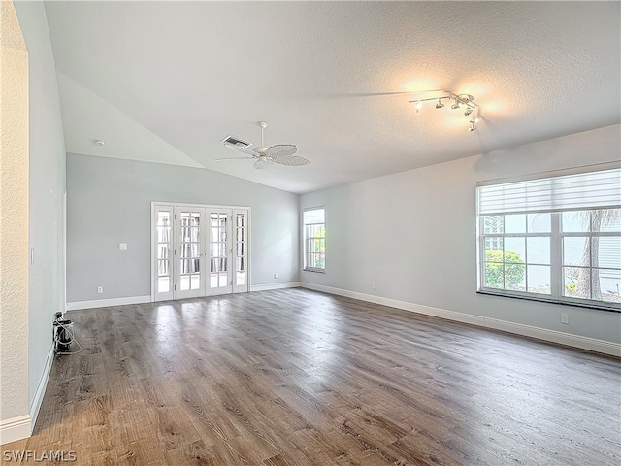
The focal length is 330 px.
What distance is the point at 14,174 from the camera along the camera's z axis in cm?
220

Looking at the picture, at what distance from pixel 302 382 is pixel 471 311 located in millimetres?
3286

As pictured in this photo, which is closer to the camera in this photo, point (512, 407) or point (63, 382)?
point (512, 407)

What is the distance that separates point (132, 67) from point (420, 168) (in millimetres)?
4574

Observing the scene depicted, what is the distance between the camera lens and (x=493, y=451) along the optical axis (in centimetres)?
201

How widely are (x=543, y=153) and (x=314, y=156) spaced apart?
3.41 m

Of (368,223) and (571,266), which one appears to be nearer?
(571,266)

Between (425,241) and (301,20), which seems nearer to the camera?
(301,20)

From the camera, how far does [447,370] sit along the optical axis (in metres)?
3.28

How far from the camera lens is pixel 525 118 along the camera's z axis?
147 inches

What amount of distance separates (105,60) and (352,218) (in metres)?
5.20

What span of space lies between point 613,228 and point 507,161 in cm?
148

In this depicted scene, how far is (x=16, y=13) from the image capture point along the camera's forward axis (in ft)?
6.56

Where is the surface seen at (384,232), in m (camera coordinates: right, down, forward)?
(1.49, -0.01, 6.58)

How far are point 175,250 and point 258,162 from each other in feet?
12.1

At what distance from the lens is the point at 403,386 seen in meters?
2.92

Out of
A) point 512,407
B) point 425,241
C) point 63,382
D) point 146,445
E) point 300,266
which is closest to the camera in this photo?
point 146,445

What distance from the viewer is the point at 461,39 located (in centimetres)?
259

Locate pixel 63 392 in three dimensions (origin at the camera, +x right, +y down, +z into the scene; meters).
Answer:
(-2.15, 1.39, 2.86)

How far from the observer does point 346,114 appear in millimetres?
4160

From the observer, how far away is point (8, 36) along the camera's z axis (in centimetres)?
210

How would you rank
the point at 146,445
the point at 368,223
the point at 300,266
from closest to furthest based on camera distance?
1. the point at 146,445
2. the point at 368,223
3. the point at 300,266

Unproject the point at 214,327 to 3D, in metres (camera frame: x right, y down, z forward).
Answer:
(-1.44, 1.42, 4.94)
